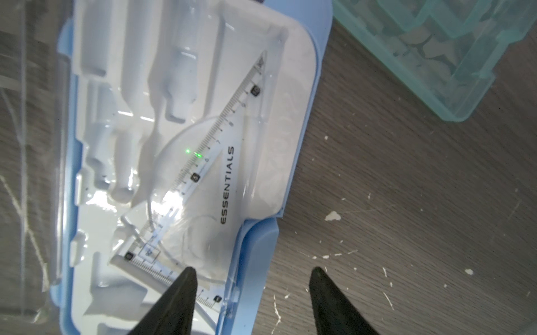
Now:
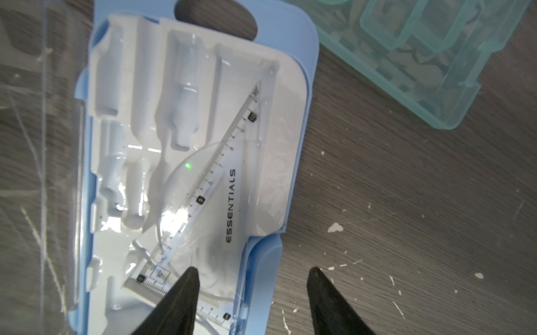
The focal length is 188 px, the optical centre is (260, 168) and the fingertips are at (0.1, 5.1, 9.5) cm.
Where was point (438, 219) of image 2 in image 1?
[436, 214]
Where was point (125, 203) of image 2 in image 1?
[113, 175]
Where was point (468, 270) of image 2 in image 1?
[459, 266]
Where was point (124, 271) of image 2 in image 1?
[111, 248]
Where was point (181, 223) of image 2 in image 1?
[173, 200]
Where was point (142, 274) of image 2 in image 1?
[130, 251]
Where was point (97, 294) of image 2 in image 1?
[81, 270]
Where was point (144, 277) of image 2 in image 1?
[133, 255]
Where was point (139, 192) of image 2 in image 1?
[129, 164]
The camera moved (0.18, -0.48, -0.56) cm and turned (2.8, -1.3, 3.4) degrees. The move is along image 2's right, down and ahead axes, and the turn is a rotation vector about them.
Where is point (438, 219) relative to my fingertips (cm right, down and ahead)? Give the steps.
In image 1: (436, 214)
Lens distortion: small
Corrected for the turn = (436, 214) rotated by (-2.8, 1.3, -3.4) degrees = (449, 214)
Shift in x = 449 − 438 = 11 px
Pixels from centre = 449 − 260 = 189 px
Depth = (focal length × move right − pixels from centre × move ahead) ÷ shift = (188 × 0.18 − 189 × (-0.56)) ÷ 11 = (33.84 − (-105.84)) ÷ 11 = 139.68 ÷ 11 = 12.7 cm
Right of the camera ≈ 12.1 cm
Down from the camera ≈ 3.2 cm
From the fingertips = (right, down, depth) − fingertips = (12.1, 3.2, 12.7) − (0.1, 5.1, 9.5) = (12.0, -1.9, 3.2) cm
Is that point where the fingertips would close? no
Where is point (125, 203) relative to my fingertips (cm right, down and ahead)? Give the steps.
In image 1: (113, 175)
Lens distortion: small, but non-square pixels can throw off triangulation
Estimated depth ≈ 9.0 cm
Right of the camera ≈ -6.4 cm
Down from the camera ≈ 1.5 cm
From the fingertips = (right, down, depth) − fingertips = (-6.4, 1.5, 9.0) − (0.1, 5.1, 9.5) = (-6.5, -3.6, -0.5) cm
Is that point where the fingertips would close? no
